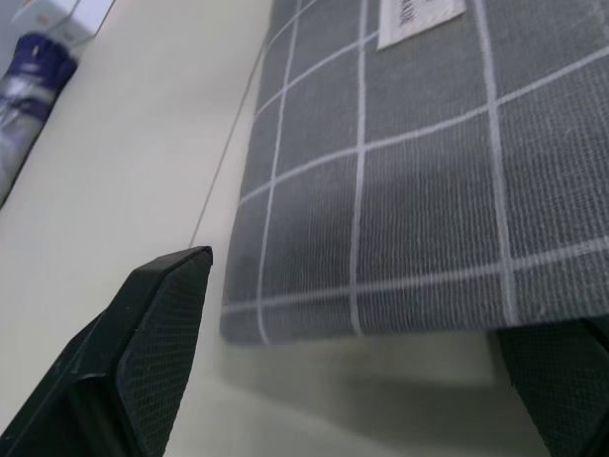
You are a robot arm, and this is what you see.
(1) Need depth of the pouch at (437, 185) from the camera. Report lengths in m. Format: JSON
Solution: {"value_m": 0.081}
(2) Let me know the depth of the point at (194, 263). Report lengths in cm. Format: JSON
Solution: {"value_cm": 8.7}
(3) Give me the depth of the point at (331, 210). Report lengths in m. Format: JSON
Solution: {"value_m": 0.098}
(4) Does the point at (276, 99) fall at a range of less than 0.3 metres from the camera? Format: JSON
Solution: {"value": true}
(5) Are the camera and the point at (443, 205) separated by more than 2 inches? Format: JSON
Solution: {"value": true}
